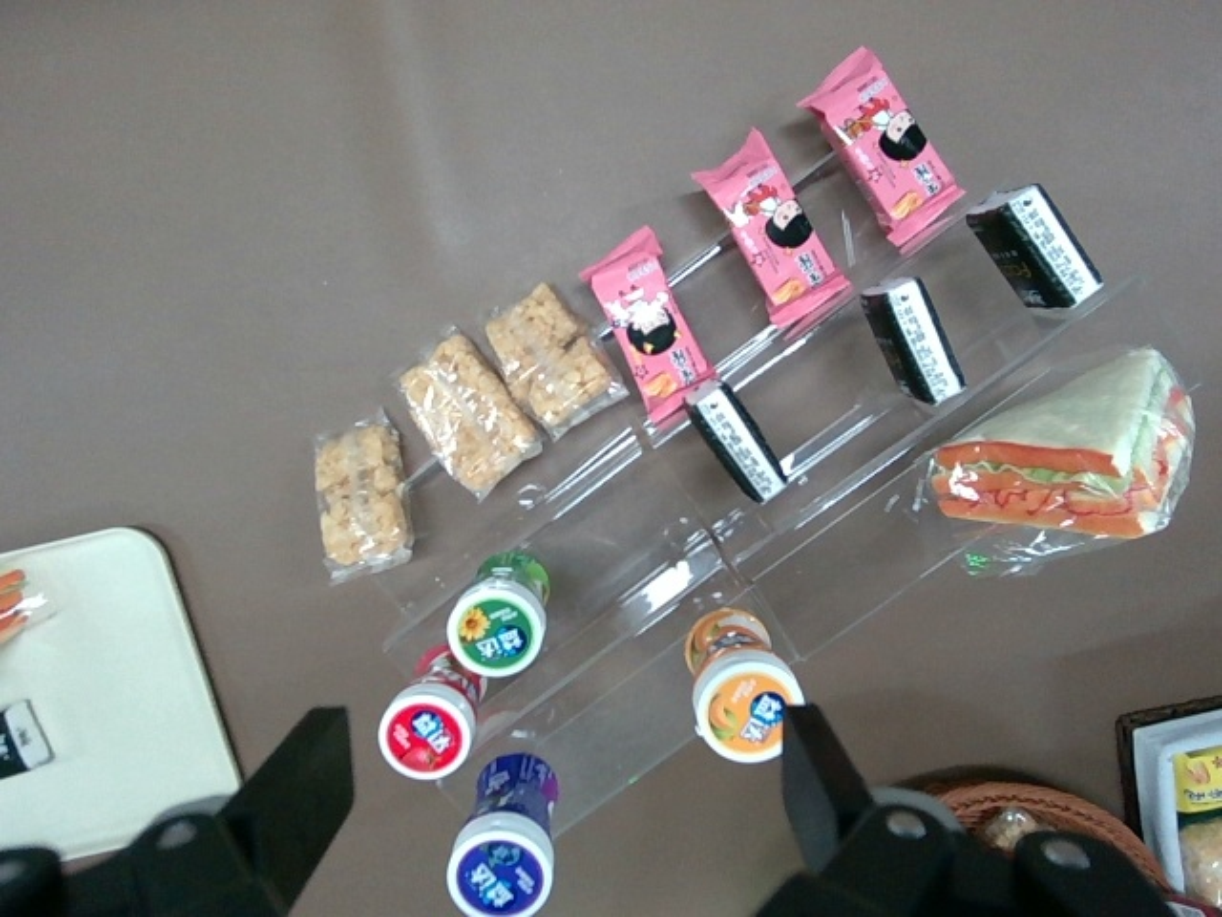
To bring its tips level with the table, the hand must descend forty-three centimetres.
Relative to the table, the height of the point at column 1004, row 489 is nineteen centimetres.
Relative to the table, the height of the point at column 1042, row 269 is thirteen centimetres.
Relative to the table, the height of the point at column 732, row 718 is twenty-three centimetres.
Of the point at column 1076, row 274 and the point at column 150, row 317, the point at column 150, row 317 is lower.
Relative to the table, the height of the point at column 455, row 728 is seventeen centimetres.
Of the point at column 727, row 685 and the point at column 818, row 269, the point at column 727, row 685 is higher.
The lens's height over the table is fifty-eight centimetres.
